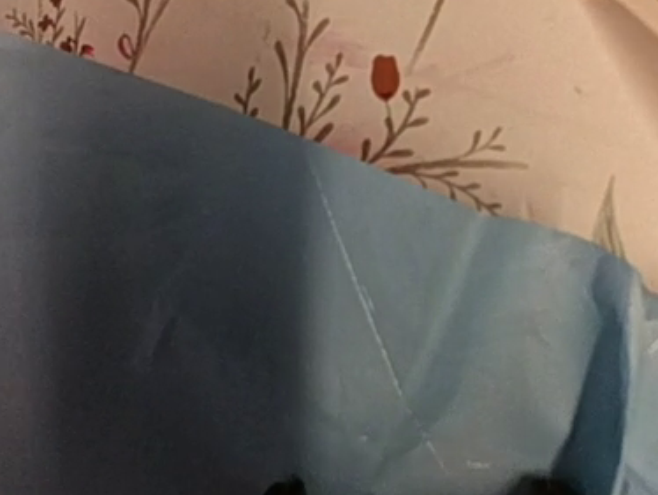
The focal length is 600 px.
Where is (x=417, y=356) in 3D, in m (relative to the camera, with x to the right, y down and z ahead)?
(0.014, 0.017, 0.094)

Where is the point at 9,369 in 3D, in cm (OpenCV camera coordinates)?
(-7.4, 2.9, 12.5)

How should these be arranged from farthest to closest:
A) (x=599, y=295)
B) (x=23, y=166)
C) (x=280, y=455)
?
(x=23, y=166) > (x=280, y=455) > (x=599, y=295)

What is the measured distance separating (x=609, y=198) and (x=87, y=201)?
10.3cm

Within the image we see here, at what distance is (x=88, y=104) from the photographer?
0.12m

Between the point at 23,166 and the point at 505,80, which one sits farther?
the point at 23,166

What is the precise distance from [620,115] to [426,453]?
0.07 metres

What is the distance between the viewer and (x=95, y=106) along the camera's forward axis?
0.399 feet

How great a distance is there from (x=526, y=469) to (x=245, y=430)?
0.164 ft

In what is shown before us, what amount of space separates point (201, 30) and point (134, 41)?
1.6 cm

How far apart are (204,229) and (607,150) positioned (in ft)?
0.25

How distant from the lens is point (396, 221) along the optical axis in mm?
96

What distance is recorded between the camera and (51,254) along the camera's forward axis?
0.12 m

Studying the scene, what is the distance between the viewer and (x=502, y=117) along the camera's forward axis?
10.2 centimetres

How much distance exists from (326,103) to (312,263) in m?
0.03

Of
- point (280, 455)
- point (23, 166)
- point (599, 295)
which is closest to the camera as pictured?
point (599, 295)

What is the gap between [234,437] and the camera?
107mm

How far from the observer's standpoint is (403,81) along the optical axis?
106 mm

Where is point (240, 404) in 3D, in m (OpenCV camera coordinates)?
(-0.017, 0.028, 0.107)

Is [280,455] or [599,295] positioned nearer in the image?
[599,295]

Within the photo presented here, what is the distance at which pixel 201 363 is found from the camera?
0.361ft

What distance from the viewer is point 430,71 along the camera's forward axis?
0.10m

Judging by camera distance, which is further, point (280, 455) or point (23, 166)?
point (23, 166)
